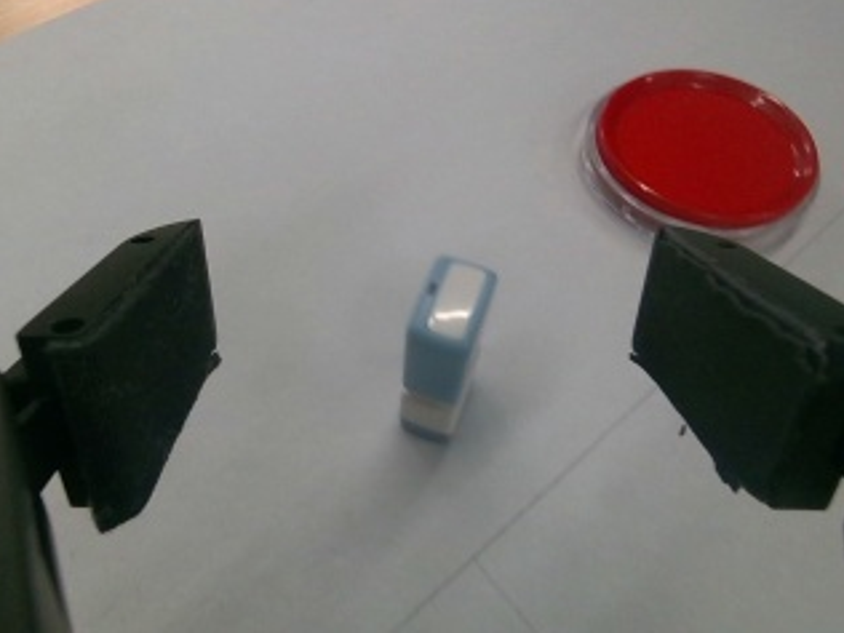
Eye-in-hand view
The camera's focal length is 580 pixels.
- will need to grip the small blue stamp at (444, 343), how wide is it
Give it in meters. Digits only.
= 0.015
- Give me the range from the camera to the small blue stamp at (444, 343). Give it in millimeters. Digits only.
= 120
